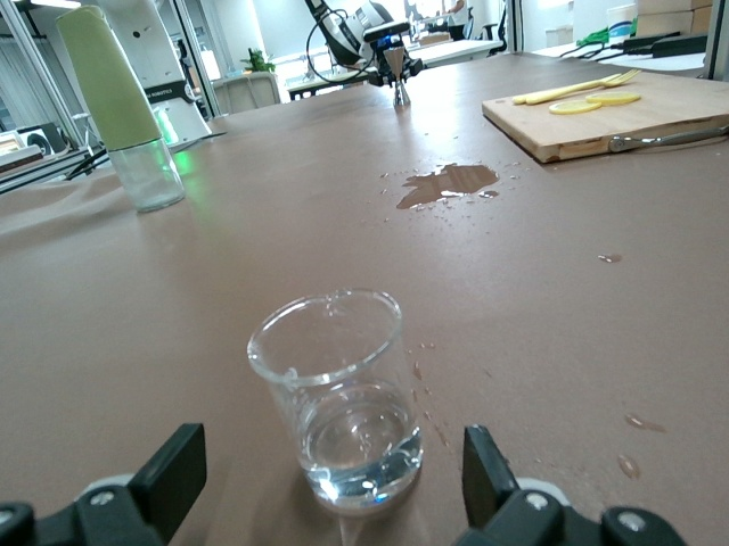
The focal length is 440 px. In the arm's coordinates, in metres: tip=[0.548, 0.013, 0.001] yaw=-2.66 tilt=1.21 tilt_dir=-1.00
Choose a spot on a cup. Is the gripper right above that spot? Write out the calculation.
Cup: pixel (327, 353)
Going straight down, the gripper lands at: (338, 434)
Gap right in the image ≈ 0.004 m
Gap up in the image ≈ 0.009 m
Image right, in the arm's axes = (cos(yaw), sin(yaw)) = (cos(-2.66), sin(-2.66)) = (-0.886, -0.463)
Image up, in the arm's axes = (-sin(yaw), cos(yaw)) = (0.463, -0.886)
Move = gap right × image right + gap up × image up = 0.004 × (-0.886, -0.463) + 0.009 × (0.463, -0.886) = (0.001, -0.010) m
Target = tip + move = (0.548, 0.013) + (0.001, -0.010) = (0.549, 0.003) m
Distance to move = √(0.001² + (-0.010)²) = 0.010 m
Lined up (within 0.02 m)? 0.010 < 0.02, so yes
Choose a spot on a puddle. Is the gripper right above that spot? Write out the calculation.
Puddle: pixel (453, 181)
Going straight down, the gripper lands at: (338, 434)
Gap right in the image ≈ 0.098 m
Gap up in the image ≈ 0.302 m
Image right, in the arm's axes = (cos(yaw), sin(yaw)) = (cos(-2.66), sin(-2.66)) = (-0.886, -0.463)
Image up, in the arm's axes = (-sin(yaw), cos(yaw)) = (0.463, -0.886)
Move = gap right × image right + gap up × image up = 0.098 × (-0.886, -0.463) + 0.302 × (0.463, -0.886) = (0.053, -0.313) m
Target = tip + move = (0.548, 0.013) + (0.053, -0.313) = (0.601, -0.300) m
Distance to move = √(0.053² + (-0.313)²) = 0.317 m
Lined up (within 0.02 m)? 0.317 ≥ 0.02, so no
